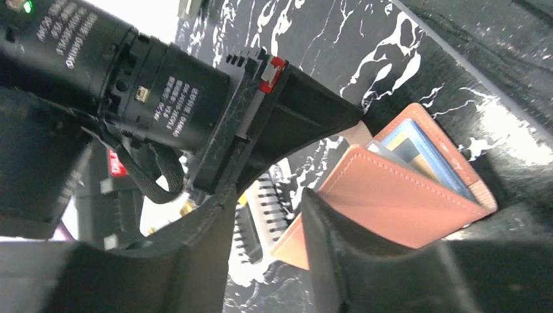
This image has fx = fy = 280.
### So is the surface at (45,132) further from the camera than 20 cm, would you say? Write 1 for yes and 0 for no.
0

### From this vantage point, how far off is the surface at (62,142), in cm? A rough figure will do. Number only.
13

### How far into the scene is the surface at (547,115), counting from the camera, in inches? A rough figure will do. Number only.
5

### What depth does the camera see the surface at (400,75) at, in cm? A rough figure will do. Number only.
19

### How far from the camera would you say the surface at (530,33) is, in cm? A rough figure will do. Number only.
14

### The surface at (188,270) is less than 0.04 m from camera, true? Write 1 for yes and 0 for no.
0

